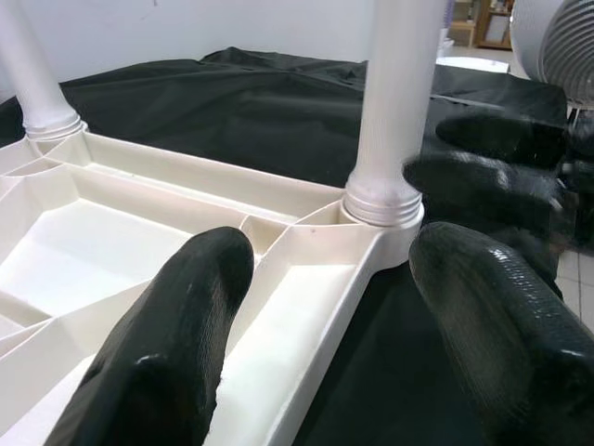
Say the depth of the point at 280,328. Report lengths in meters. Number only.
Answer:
0.196
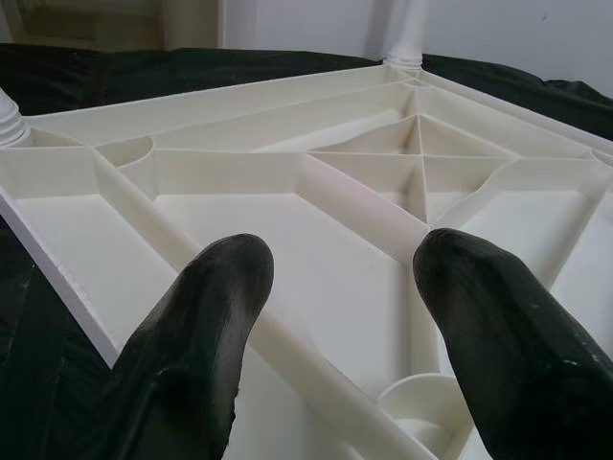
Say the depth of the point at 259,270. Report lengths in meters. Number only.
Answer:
0.093
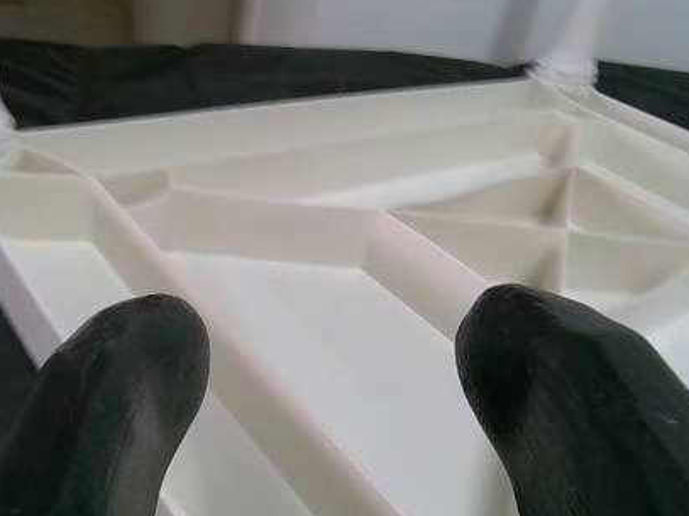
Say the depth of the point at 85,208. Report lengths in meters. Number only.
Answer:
0.252
